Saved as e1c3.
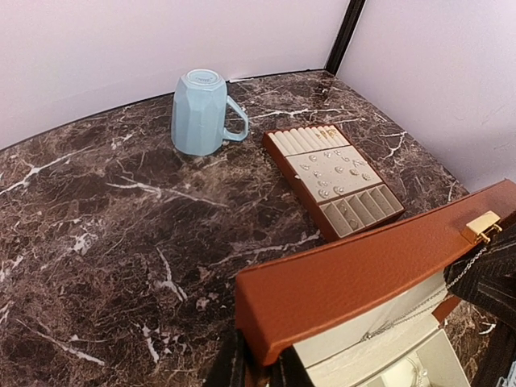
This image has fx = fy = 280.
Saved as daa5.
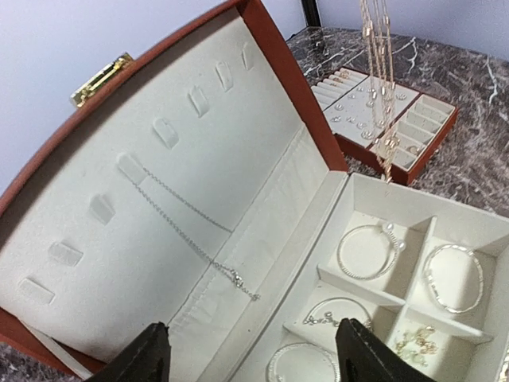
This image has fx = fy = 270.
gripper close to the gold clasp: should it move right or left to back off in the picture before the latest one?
left
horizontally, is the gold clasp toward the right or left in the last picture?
left
